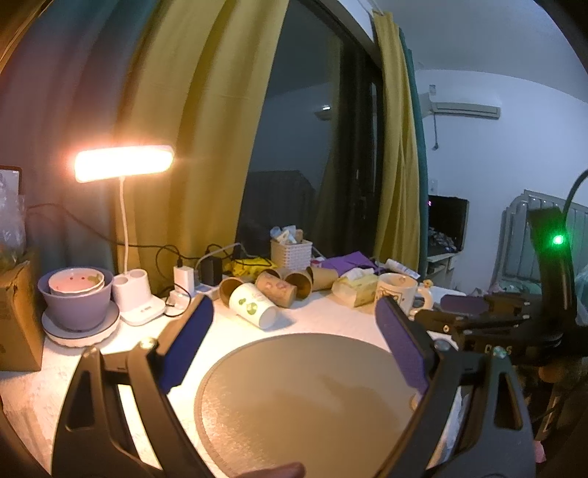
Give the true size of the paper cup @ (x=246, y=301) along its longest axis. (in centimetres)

10.1

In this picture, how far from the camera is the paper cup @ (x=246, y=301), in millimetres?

413

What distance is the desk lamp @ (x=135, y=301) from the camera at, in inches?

14.2

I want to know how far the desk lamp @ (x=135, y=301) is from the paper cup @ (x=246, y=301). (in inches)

9.1

